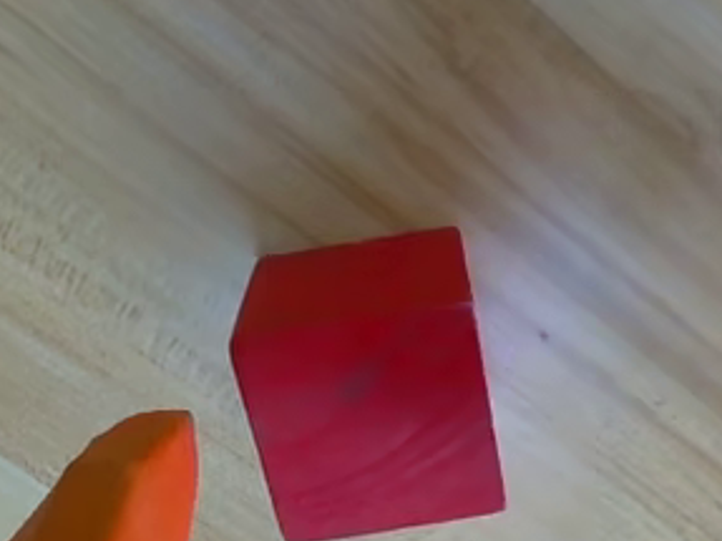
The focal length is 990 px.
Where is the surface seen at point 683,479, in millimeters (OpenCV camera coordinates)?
(71, 46, 210)

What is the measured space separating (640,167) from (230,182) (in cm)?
7.8

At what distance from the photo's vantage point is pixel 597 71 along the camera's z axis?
183 millimetres

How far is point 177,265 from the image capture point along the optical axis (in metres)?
0.197

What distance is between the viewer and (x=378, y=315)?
153 mm

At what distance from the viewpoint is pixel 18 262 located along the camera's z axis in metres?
0.198

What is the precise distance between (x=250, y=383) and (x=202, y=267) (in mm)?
47

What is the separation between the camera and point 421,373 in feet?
0.509

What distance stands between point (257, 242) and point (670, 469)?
101 millimetres

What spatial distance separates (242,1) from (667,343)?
0.105 m

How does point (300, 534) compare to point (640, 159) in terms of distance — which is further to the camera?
point (640, 159)

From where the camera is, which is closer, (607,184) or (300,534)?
(300,534)

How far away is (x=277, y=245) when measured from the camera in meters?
0.196

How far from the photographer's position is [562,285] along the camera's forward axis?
19.6 cm

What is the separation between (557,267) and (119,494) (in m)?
0.109

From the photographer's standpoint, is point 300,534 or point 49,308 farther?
point 49,308

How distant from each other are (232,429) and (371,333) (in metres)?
0.067

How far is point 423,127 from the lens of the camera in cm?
18.7

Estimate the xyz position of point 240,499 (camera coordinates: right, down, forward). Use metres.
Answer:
(-0.026, 0.050, 0.215)

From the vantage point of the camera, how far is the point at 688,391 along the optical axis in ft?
0.667

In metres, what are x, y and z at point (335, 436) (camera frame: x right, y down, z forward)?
(-0.004, 0.027, 0.159)
